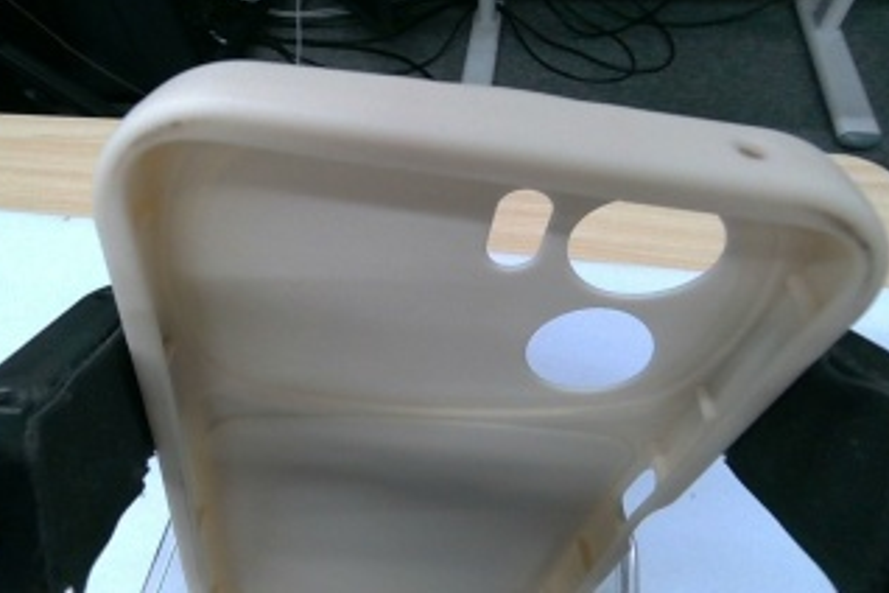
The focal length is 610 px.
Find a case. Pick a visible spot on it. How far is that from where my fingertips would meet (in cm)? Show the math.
Where the fingertips would meet: at (419, 292), depth: about 11.2 cm
Case: at (434, 412), depth: about 8.7 cm
Forward = object depth - fingertip depth = 8.7 - 11.2 = -2.5 cm
Right of the fingertips: about 0.0 cm
Down from the fingertips: about 1.6 cm
Straight-line distance = sqrt(forward^2 + right^2 + down^2) = sqrt((-2.5)^2 + 0.0^2 + 1.6^2) = 3.0 cm
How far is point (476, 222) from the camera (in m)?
0.07
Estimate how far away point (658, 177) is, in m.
0.06
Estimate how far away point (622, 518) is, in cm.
9.4
